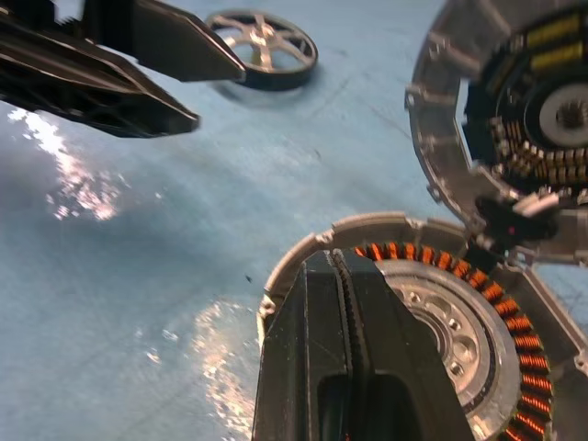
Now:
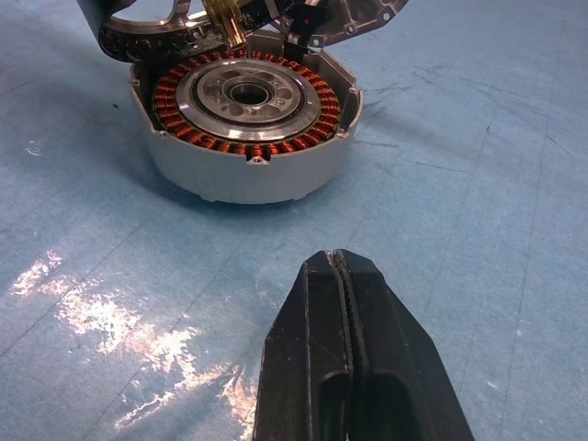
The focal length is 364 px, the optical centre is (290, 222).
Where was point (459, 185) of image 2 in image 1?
out of view
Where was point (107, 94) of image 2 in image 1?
[241, 262]
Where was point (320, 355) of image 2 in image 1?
on the gripper
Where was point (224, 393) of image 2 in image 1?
out of view
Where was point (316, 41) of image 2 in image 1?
[521, 256]
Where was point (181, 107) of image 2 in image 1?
hidden
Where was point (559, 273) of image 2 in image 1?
out of view
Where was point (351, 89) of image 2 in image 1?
[578, 361]
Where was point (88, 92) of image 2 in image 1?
[223, 257]
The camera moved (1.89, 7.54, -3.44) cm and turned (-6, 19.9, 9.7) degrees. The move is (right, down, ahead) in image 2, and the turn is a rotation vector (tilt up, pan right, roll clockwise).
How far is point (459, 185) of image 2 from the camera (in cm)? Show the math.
Match in image 1: out of view, so can't triangulate
Depth: about 18.1 cm
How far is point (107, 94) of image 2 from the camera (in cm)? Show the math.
Match in image 1: (241, 262)
Lens distortion: small
With the camera's turn undone = (241, 262) rotated by (6, -19.9, -9.7) degrees = (107, 246)
Parallax in y = 246 - 94 = 152 px
Pixels from centre = 246 - 222 = 24 px
Depth = (focal length * move down - pixels from centre * move ahead) / parallax = (364 * 7.54 - 24 * (-3.44)) / 152 = (2744.56 - (-82.56)) / 152 = 2827.12 / 152 = 18.6 cm
